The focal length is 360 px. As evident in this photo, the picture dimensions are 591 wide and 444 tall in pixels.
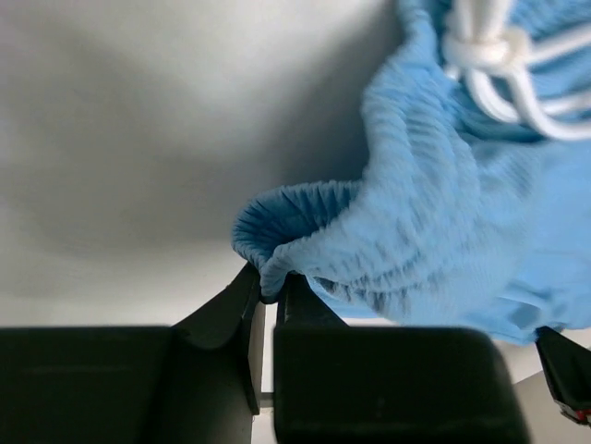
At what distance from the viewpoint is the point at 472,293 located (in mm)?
221

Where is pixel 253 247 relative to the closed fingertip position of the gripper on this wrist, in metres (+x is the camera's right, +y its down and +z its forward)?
(-0.008, -0.008, -0.010)

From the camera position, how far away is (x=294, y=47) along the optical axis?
108 mm

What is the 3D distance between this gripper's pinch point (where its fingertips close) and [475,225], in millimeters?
102

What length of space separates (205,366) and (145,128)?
9.0cm

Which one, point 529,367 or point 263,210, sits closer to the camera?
point 263,210

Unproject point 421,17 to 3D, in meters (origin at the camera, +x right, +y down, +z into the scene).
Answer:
(0.041, -0.064, 0.110)

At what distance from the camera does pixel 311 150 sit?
0.139 meters

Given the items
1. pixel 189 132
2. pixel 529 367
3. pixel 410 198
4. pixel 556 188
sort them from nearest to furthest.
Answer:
pixel 189 132 < pixel 410 198 < pixel 556 188 < pixel 529 367

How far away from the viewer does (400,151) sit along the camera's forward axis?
133 millimetres

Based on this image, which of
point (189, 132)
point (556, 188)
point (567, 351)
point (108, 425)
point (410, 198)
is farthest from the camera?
point (567, 351)

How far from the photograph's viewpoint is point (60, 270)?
148 millimetres

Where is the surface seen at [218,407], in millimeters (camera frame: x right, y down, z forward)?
(-12, 30, 60)

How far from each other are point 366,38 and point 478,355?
0.107 metres

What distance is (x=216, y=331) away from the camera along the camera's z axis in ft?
0.244

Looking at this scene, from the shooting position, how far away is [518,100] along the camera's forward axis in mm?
144

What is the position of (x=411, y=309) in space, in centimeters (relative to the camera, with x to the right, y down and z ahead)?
(6.3, 4.3, 18.7)

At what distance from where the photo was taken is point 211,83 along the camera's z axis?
10.9cm

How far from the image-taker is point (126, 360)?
0.032 meters

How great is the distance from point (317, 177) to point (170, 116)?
0.063 metres

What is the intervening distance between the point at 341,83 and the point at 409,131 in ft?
0.111

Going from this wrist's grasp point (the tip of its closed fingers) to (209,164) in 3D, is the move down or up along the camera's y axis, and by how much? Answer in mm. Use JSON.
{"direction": "up", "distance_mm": 39}

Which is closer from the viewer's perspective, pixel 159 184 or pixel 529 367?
pixel 159 184

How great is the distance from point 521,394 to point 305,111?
87.8cm

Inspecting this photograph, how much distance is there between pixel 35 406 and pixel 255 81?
0.103 meters

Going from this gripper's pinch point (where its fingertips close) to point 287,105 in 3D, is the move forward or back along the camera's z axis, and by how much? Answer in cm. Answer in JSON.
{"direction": "back", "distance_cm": 2.8}

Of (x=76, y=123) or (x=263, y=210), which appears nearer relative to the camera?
(x=76, y=123)
